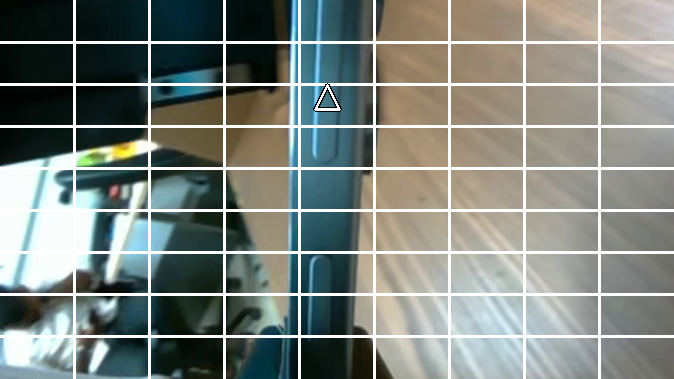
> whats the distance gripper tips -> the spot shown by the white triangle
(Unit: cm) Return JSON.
{"result_cm": 5.3}
